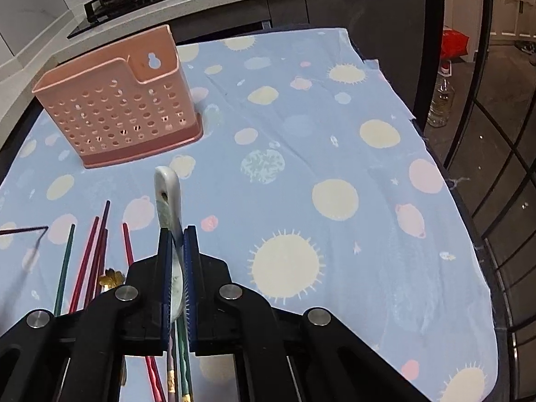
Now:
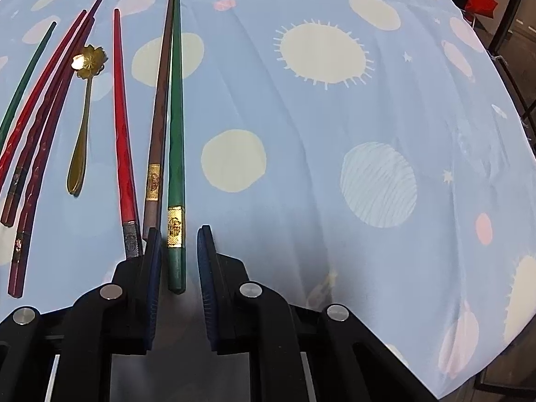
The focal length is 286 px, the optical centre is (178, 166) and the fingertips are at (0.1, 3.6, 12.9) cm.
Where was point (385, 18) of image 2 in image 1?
[344, 204]
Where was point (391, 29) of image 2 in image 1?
[348, 217]
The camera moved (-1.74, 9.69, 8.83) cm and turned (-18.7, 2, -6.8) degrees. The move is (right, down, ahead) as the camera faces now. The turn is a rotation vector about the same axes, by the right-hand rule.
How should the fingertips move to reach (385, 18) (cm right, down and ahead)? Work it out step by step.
Same point in image 1: (344, 204)
Lens distortion: too large to triangulate
Estimated depth ~ 16.5 cm
Right of the camera ~ 17.2 cm
Down from the camera ~ -12.3 cm
Offset = (right, down, depth) - fingertips = (17.2, -12.3, 16.5) - (0.1, 3.6, 12.9) = (17.1, -15.9, 3.6) cm
Between the fingers? no
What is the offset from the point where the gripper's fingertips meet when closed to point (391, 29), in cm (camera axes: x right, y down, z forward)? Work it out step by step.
Same point in image 1: (348, 217)
Lens distortion: too large to triangulate
Estimated depth ~ 15.9 cm
Right of the camera ~ 16.9 cm
Down from the camera ~ -10.9 cm
Offset = (right, down, depth) - fingertips = (16.9, -10.9, 15.9) - (0.1, 3.6, 12.9) = (16.8, -14.5, 3.0) cm
Between the fingers? no
